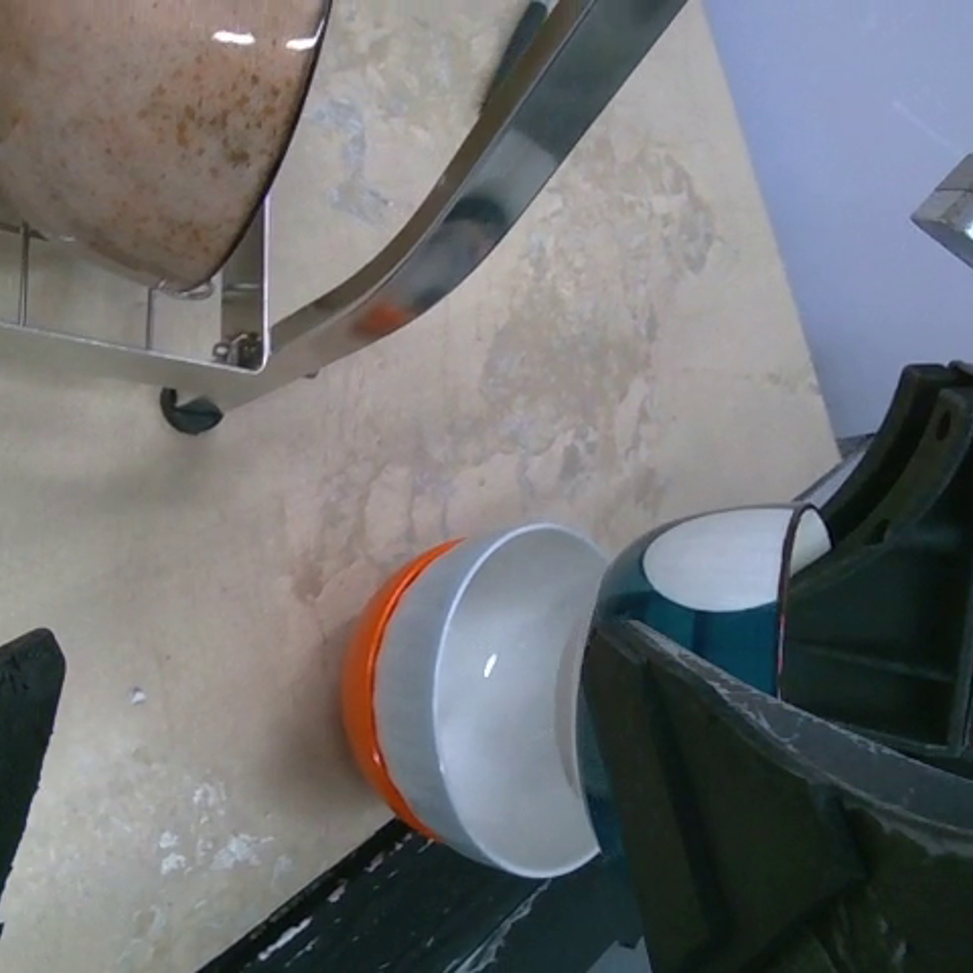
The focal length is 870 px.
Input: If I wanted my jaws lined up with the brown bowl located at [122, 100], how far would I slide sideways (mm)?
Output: Maybe 45 millimetres to the left.
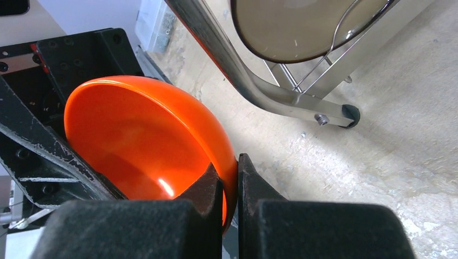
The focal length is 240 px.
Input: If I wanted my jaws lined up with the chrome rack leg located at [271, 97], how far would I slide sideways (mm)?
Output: Maybe 24 millimetres to the right.
